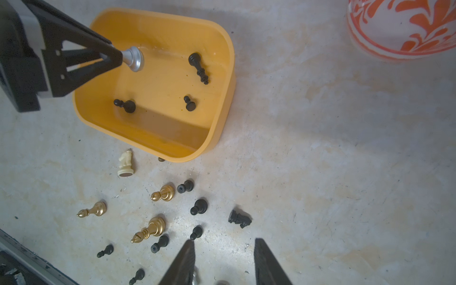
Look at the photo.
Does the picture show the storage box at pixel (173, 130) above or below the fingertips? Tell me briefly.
The storage box at pixel (173, 130) appears above the fingertips in the picture.

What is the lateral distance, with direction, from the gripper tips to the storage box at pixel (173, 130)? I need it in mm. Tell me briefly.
Roughly 90 mm left for the storage box.

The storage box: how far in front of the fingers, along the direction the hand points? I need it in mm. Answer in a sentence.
The storage box is 190 mm ahead.

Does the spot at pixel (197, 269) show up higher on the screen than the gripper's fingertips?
No.

